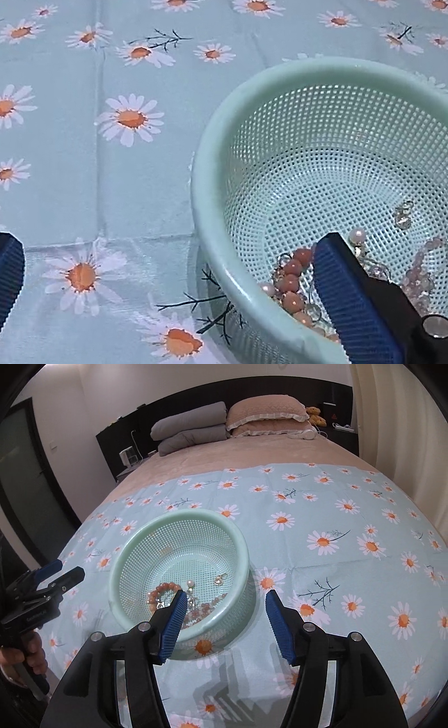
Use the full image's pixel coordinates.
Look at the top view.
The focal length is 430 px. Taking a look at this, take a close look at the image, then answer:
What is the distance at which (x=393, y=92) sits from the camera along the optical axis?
28.6 cm

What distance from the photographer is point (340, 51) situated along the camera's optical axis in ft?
1.451

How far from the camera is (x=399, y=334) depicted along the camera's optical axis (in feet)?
0.262

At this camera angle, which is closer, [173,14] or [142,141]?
[142,141]

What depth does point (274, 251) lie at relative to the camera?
27.9 cm

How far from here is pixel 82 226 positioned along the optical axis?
0.280m

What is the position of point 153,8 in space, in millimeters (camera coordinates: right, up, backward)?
(-84, 211, -489)

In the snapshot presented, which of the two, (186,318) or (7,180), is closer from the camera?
(186,318)

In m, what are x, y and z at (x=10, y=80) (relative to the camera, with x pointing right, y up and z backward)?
(-0.216, 0.101, -0.388)

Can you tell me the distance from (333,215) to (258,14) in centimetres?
29.6

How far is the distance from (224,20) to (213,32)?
0.111 feet

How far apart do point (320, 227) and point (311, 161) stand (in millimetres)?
58

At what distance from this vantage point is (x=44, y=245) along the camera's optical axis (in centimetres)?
26.7

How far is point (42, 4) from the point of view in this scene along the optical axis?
0.508m

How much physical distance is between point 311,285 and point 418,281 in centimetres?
7.9

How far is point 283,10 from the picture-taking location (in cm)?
50.2

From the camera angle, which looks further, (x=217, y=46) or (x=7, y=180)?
(x=217, y=46)
